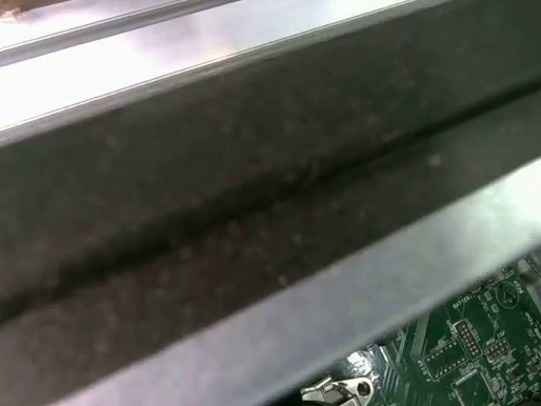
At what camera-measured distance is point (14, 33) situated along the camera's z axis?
19.8 centimetres

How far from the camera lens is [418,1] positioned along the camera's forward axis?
262mm

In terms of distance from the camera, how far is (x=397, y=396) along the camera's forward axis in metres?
0.174

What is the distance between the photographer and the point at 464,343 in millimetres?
188

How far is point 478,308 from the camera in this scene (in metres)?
0.194

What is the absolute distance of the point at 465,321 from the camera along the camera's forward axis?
0.625 feet

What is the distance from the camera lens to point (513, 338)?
0.636 feet

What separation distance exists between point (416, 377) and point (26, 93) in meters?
0.220

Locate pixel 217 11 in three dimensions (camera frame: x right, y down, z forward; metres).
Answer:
(-0.029, -0.105, 0.228)

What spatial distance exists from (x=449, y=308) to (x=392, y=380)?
1.69 inches

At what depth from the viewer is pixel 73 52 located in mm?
203

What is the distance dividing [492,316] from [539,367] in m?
0.031

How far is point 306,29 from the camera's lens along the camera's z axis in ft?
0.783

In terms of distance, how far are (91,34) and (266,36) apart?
92 mm

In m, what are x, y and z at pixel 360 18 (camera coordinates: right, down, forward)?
(0.052, -0.108, 0.248)

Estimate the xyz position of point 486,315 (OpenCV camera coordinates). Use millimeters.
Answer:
(99, 52, 194)

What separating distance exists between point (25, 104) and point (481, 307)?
233 millimetres
